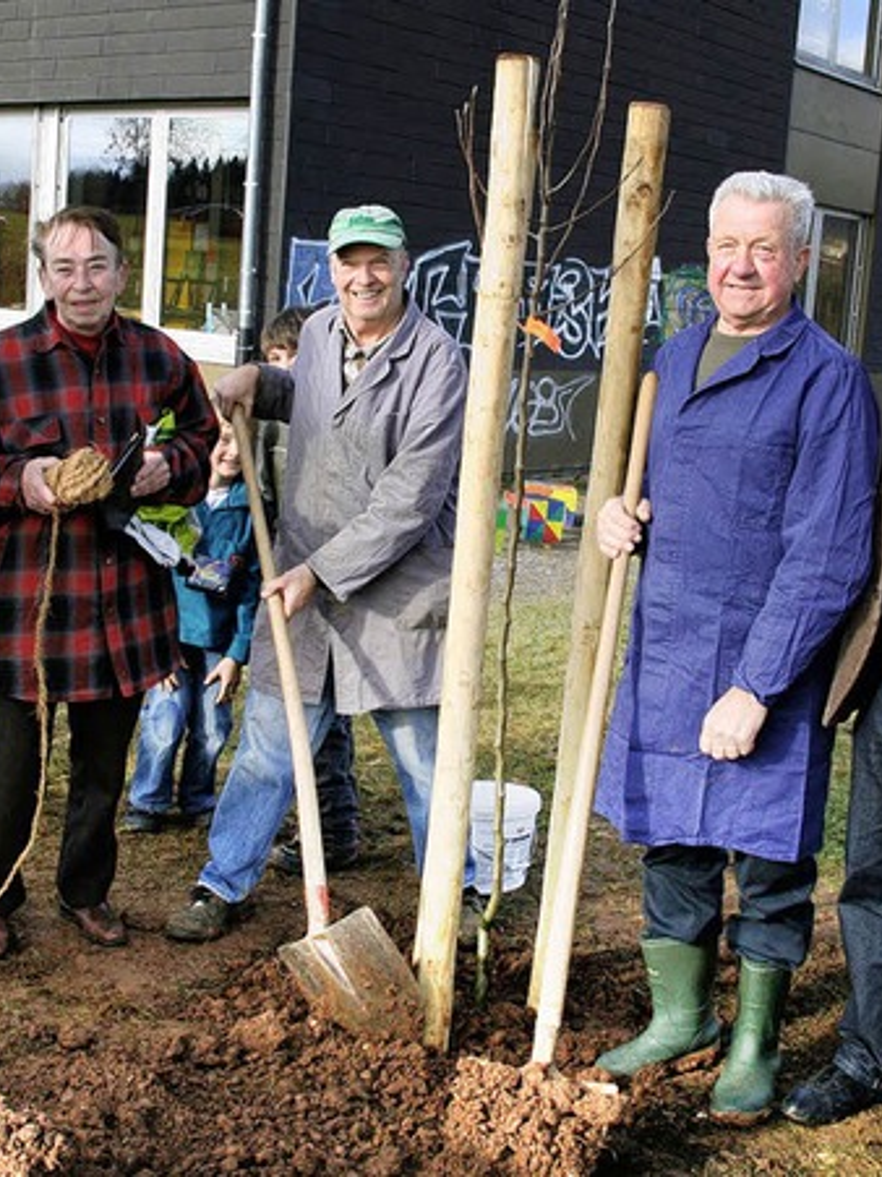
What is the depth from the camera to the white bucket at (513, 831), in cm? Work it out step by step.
Edge pixels: (508, 782), (505, 894)
Real size across the view ~ 33.4 cm
Size in the image = sqrt((508 - 505)**2 + (894 - 782)**2) = 112 px
Focal length ~ 1510 px
Distance from the camera = focal length * real size / size in the image = 1510 * 33.4 / 112 = 450.3 cm
